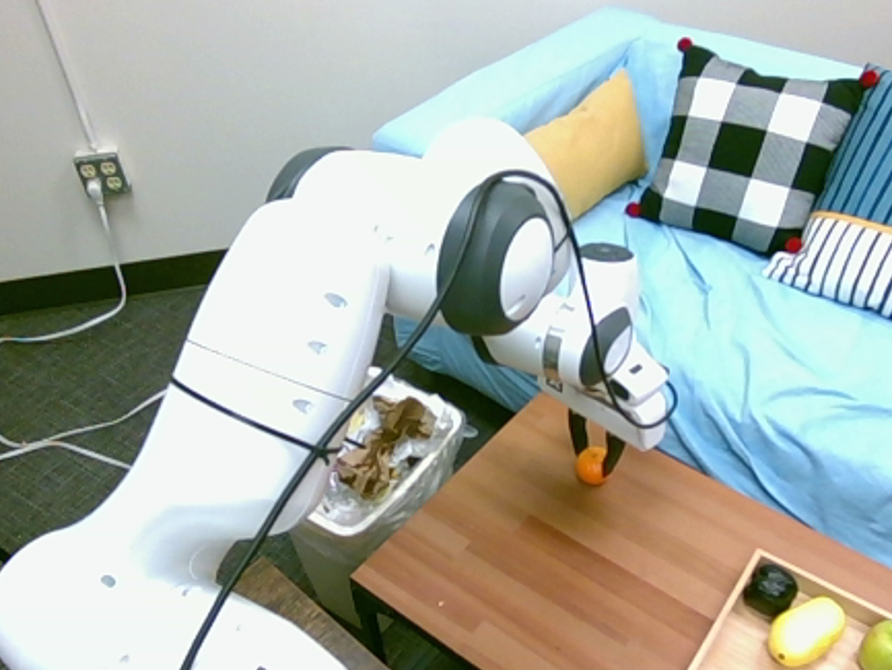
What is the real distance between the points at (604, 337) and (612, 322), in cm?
2.2
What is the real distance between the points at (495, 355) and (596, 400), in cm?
19.1
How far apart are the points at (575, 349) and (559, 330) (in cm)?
2.9
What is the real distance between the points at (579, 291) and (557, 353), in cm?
7.7
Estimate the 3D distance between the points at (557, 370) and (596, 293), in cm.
9.6
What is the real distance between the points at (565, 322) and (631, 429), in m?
0.212
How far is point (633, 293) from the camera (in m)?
0.972
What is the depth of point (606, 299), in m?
0.927
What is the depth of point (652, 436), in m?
1.045
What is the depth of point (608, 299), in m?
0.929
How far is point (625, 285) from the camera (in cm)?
95.0
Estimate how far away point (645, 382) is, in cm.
101.2
